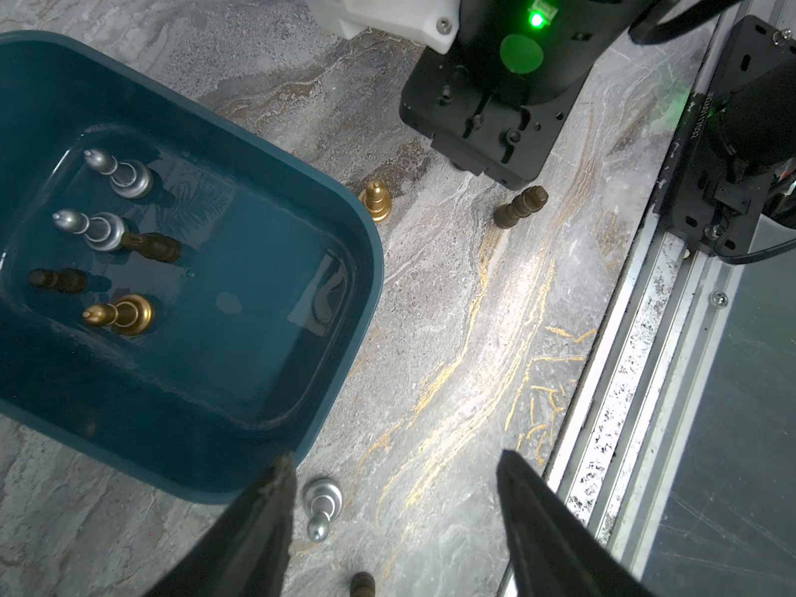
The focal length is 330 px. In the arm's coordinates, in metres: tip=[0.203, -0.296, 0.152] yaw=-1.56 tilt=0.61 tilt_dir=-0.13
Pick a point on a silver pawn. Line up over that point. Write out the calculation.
Silver pawn: at (130, 175)
Spot straight below the gripper: (380, 387)
Gap right in the image ≈ -0.163 m
Gap up in the image ≈ 0.130 m
Image right, in the arm's axes = (cos(yaw), sin(yaw)) = (cos(-1.56), sin(-1.56)) = (0.011, -1.000)
Image up, in the arm's axes = (-sin(yaw), cos(yaw)) = (1.000, 0.011)
Move = gap right · image right + gap up · image up = -0.163 · (0.011, -1.000) + 0.130 · (1.000, 0.011) = (0.128, 0.164) m
Goal = tip + move = (0.203, -0.296) + (0.128, 0.164) = (0.331, -0.132) m
Length of the move = √(0.128² + 0.164²) = 0.208 m
Lined up already (within 0.02 m)? 0.208 ≥ 0.02, so no
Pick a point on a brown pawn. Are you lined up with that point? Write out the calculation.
Brown pawn: at (528, 202)
Spot straight below the gripper: (380, 387)
Gap right in the image ≈ 0.089 m
Gap up in the image ≈ 0.111 m
Image right, in the arm's axes = (cos(yaw), sin(yaw)) = (cos(-1.56), sin(-1.56)) = (0.011, -1.000)
Image up, in the arm's axes = (-sin(yaw), cos(yaw)) = (1.000, 0.011)
Move = gap right · image right + gap up · image up = 0.089 · (0.011, -1.000) + 0.111 · (1.000, 0.011) = (0.112, -0.088) m
Goal = tip + move = (0.203, -0.296) + (0.112, -0.088) = (0.315, -0.384) m
Length of the move = √(0.112² + (-0.088)²) = 0.142 m
Lined up (within 0.02 m)? 0.142 ≥ 0.02, so no
